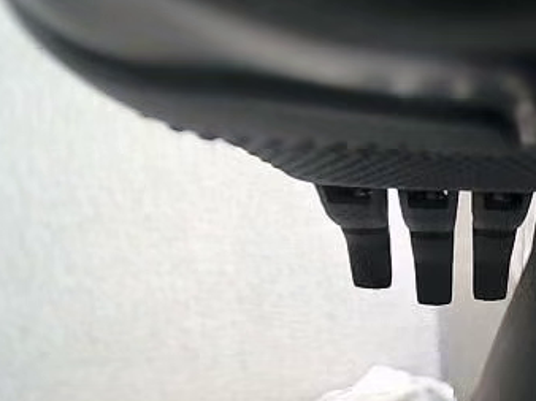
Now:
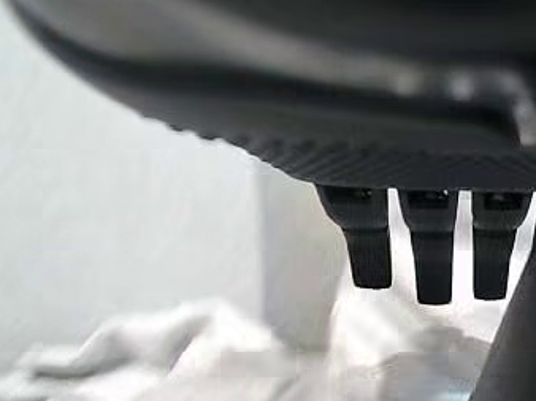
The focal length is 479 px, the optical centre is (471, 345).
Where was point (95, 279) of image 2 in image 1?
[295, 364]
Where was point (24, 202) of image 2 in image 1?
[242, 304]
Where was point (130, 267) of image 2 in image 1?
[322, 351]
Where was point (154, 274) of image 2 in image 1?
[341, 356]
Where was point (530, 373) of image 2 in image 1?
on the gripper
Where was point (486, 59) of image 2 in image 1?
on the gripper
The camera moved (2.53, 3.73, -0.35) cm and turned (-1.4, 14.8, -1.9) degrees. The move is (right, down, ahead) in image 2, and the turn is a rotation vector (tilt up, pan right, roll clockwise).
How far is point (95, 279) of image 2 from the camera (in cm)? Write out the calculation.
Same point in image 1: (295, 364)
Lens distortion: small
Without the rotation = (295, 364) rotated by (1.4, -14.8, 1.9) degrees = (136, 345)
Parallax in y = 345 - 279 = 66 px
Pixels from centre = 345 - 345 = 0 px
Depth = (focal length * move down - pixels from centre * move ahead) / parallax = (479 * 3.73 - 0 * (-0.35)) / 66 = (1786.67 - 0) / 66 = 1786.67 / 66 = 27.1 cm
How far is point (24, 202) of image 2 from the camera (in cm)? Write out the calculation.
Same point in image 1: (242, 304)
Lens distortion: small
Without the rotation = (242, 304) rotated by (1.4, -14.8, 1.9) degrees = (65, 272)
Parallax in y = 272 - 202 = 70 px
Pixels from centre = 272 - 345 = -73 px
Depth = (focal length * move down - pixels from centre * move ahead) / parallax = (479 * 3.73 - (-73) * (-0.35)) / 70 = (1786.67 - 25.55) / 70 = 1761.12 / 70 = 25.2 cm
